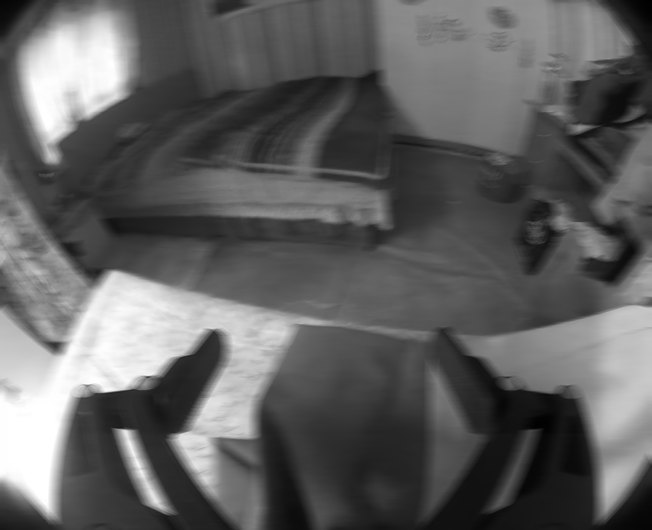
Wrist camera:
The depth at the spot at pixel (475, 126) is 1.71 m.
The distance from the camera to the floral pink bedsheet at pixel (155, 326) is 0.18 m.
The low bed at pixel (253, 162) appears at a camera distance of 0.90 m.
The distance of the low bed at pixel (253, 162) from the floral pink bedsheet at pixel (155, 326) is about 0.86 m.
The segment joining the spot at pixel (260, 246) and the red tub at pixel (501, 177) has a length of 1.59 m.
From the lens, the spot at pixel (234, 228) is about 1.23 m away.
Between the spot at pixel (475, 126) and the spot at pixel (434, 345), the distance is 2.39 m.
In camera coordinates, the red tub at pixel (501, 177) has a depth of 1.31 m.
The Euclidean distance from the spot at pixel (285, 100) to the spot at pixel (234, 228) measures 0.98 m.
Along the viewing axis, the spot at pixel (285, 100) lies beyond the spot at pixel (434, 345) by 1.35 m.
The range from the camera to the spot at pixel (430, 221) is 1.33 m.
